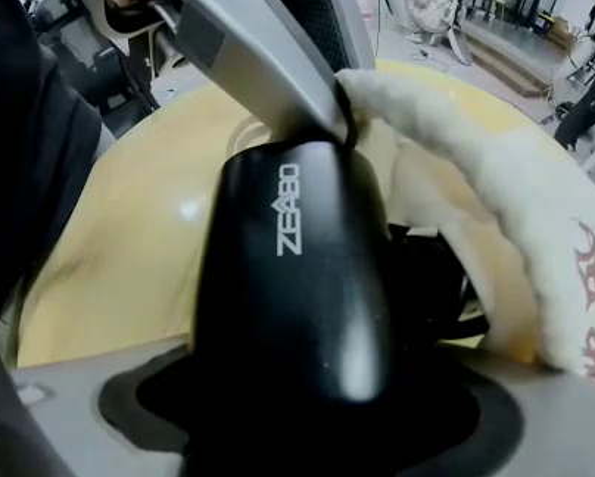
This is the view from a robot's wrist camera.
**How far off is the spot at pixel (279, 21) from whoever took this picture? A rough figure will do.**
6 cm

**Estimate the camera's range to the spot at pixel (292, 270). A rough figure will do.**
9 cm

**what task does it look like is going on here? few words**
handling a glossy black object

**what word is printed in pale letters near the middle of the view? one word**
ZEABO

**Which has the larger distance to the camera, the spot at pixel (202, 192) or the spot at pixel (355, 331)?**
the spot at pixel (202, 192)

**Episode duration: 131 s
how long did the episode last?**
The episode lasted 131 s.

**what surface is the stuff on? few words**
round, light yellowish tabletop

